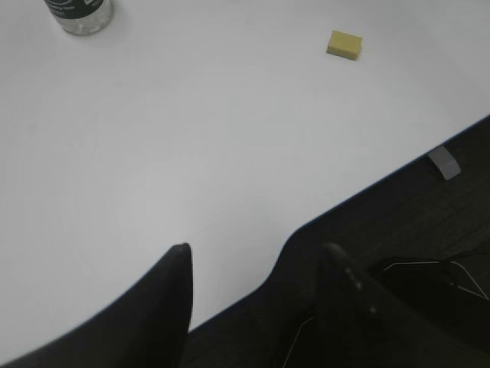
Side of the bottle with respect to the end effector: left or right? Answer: For alignment with the bottle, the direction of travel is left.
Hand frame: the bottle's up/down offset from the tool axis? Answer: On the wrist cam picture, the bottle is away from where the fingers aim, vertically, by 7.9 cm up.
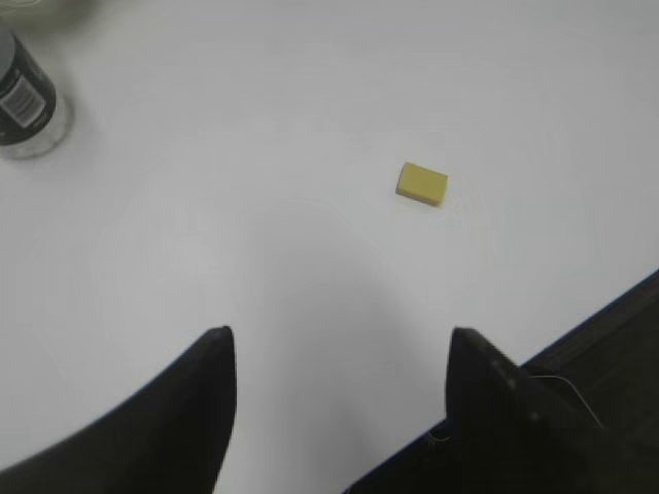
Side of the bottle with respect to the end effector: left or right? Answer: For alignment with the bottle, the direction of travel is left.
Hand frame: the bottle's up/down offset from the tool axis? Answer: On the wrist cam picture, the bottle is away from where the fingers aim, vertically, by 3.0 cm up.
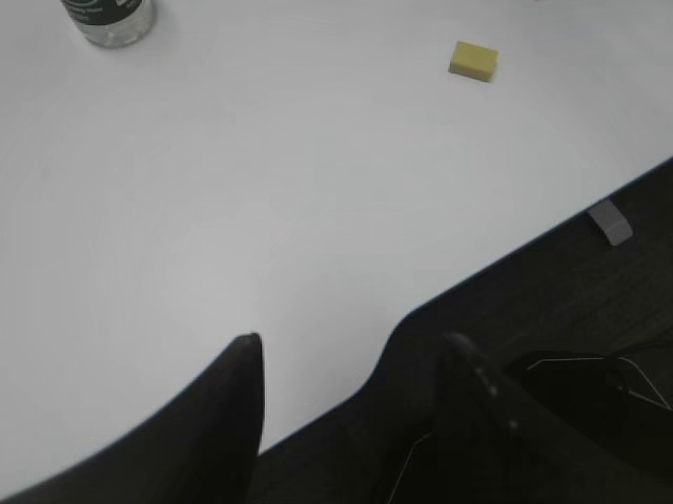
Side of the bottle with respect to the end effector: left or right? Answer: For alignment with the bottle, the direction of travel is left.
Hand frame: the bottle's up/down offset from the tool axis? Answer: On the wrist cam picture, the bottle is away from where the fingers aim, vertically, by 7.9 cm up.
